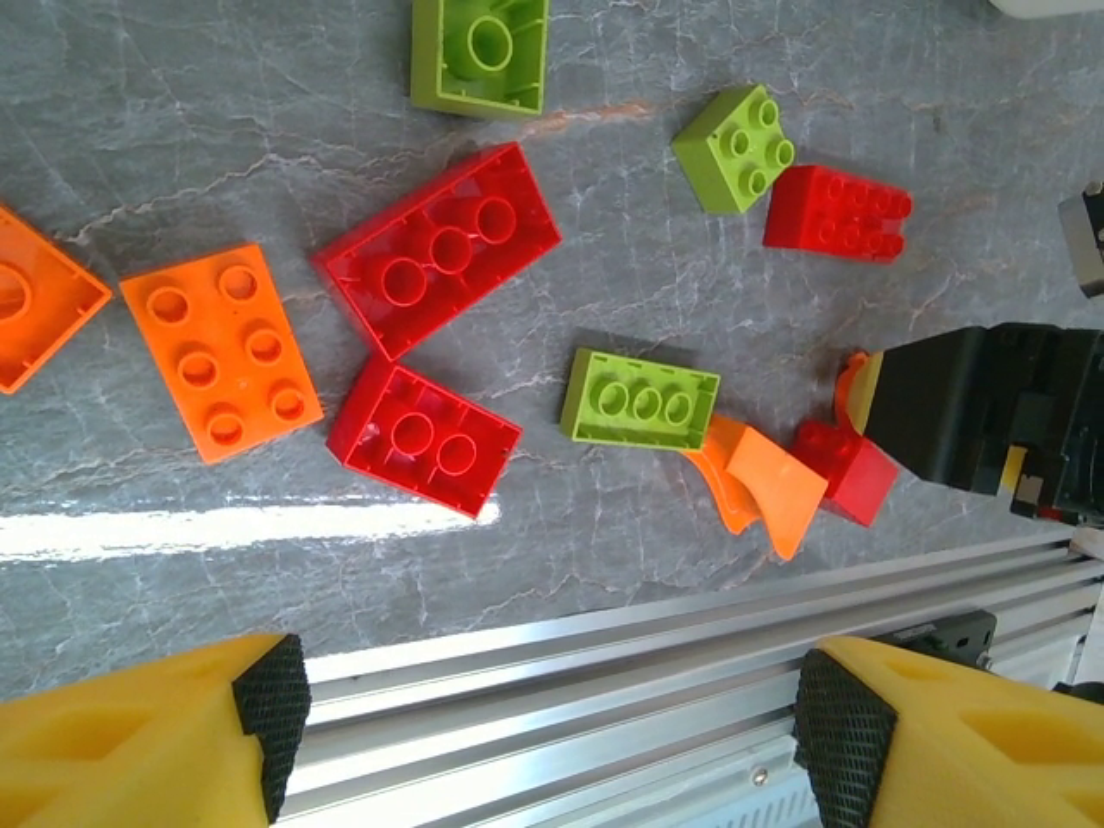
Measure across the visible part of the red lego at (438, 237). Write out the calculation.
Real size ≈ 3.4 cm
Opposite edges: (410, 195), (480, 300)
Size in pixels = √((480 − 410)² + (300 − 195)²) = 126 px
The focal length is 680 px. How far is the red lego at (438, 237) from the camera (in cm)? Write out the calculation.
Distance = focal length × real size ÷ size in pixels = 680 × 3.4 ÷ 126 = 18.3 cm
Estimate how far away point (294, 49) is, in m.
0.173
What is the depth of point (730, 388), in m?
0.289
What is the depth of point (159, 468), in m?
0.181
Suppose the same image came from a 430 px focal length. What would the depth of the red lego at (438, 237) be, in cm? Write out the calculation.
Distance = focal length × real size ÷ size in pixels = 430 × 3.4 ÷ 126 = 11.6 cm
